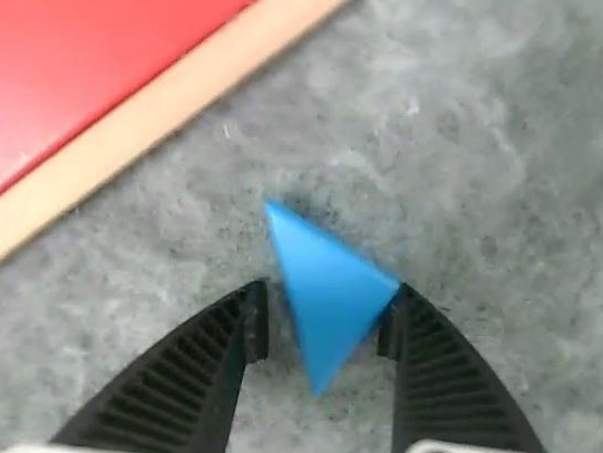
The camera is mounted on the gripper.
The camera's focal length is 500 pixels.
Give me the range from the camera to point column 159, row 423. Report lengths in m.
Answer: 0.084 meters.
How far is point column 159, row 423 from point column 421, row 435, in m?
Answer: 0.043 meters.
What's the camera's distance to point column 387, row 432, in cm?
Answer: 13.3 centimeters.
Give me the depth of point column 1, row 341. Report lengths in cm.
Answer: 11.8 centimeters.
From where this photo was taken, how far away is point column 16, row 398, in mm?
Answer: 120 millimeters.
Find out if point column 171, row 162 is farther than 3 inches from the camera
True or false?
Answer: True.
